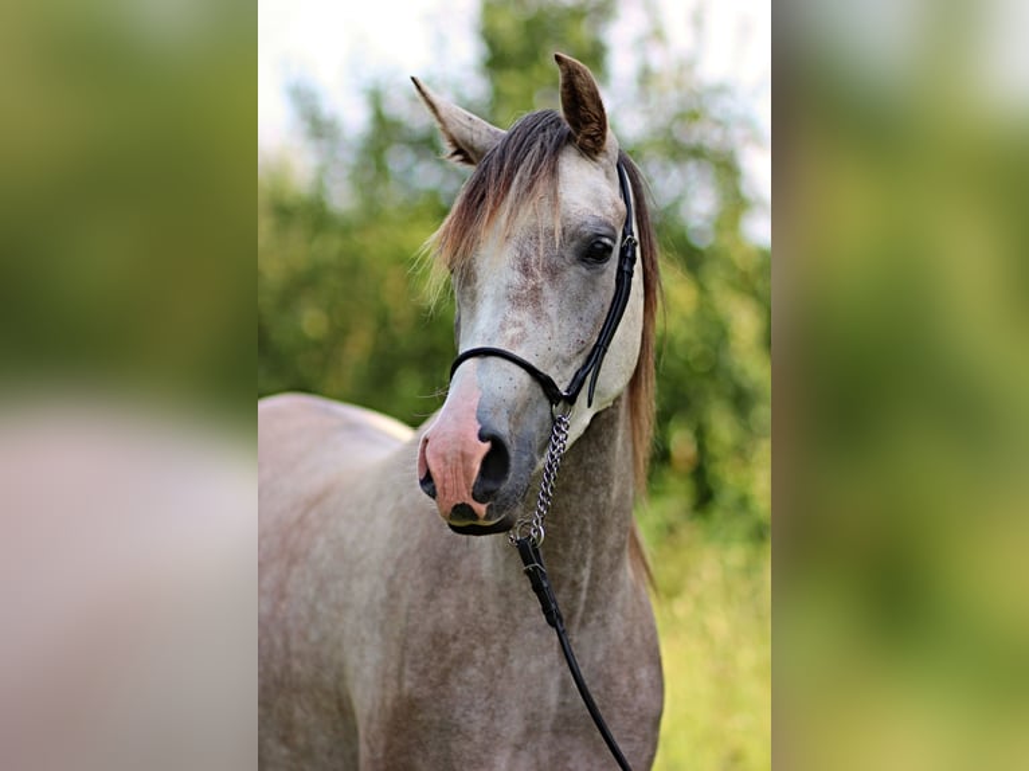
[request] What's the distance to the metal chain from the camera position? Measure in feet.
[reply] 6.3 ft from the camera.
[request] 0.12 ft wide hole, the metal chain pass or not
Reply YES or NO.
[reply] YES.
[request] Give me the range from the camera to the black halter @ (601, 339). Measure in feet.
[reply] 6.4 ft.
